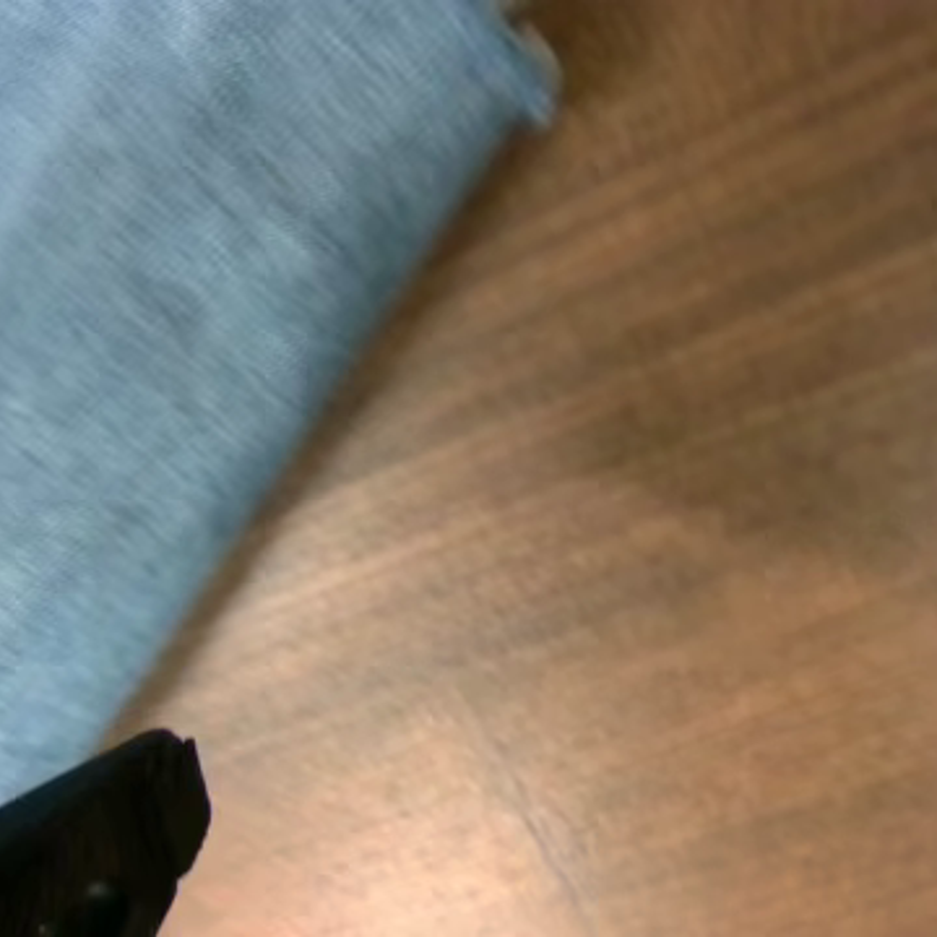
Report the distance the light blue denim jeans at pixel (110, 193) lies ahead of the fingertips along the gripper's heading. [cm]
7.5
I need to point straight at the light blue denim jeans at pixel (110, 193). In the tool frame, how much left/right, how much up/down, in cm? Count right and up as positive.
[-8.2, 5.4]
